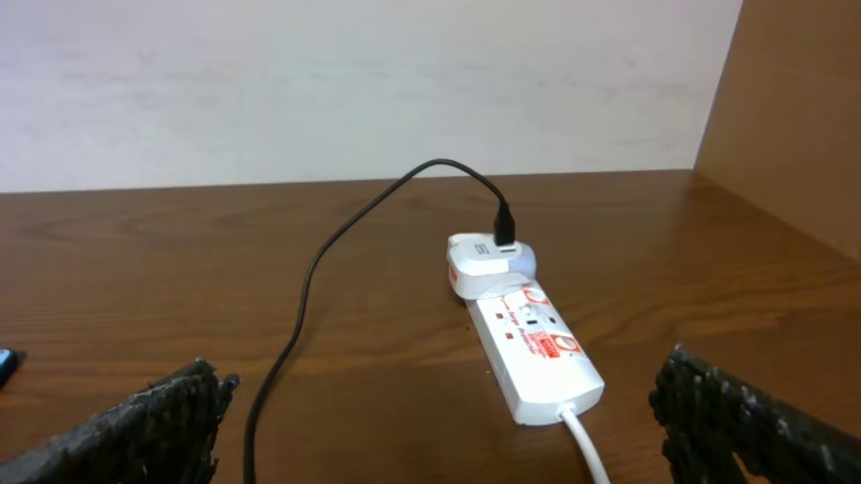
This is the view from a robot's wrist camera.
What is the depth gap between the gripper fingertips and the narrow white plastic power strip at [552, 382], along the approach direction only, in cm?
About 15.0 cm
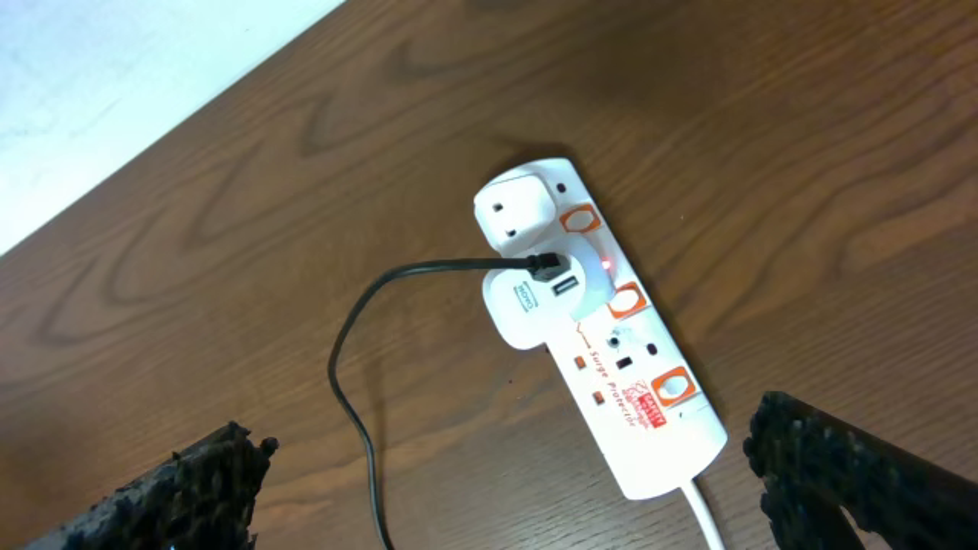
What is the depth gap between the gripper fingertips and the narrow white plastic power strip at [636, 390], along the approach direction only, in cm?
About 15.4 cm
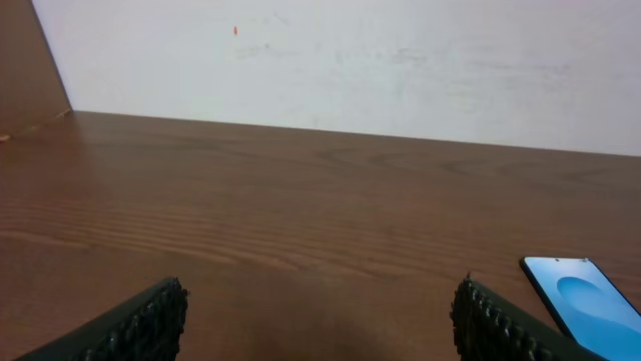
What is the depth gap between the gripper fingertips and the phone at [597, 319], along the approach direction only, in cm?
About 12.9 cm
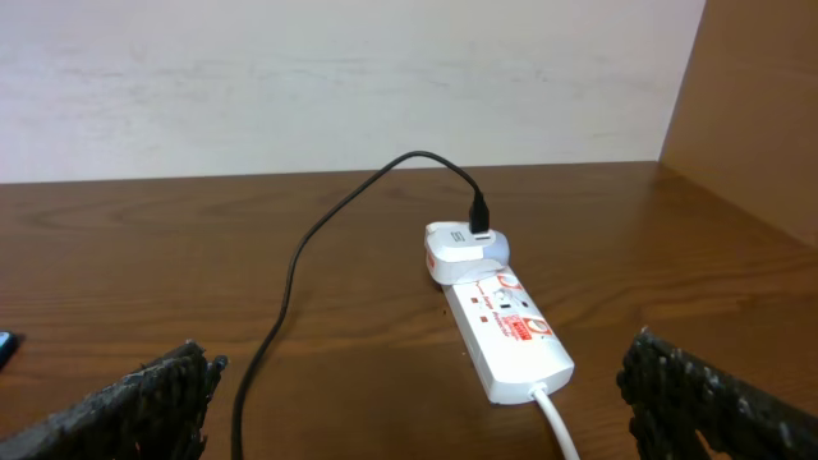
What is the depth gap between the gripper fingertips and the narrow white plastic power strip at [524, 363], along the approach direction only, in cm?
About 15.0 cm
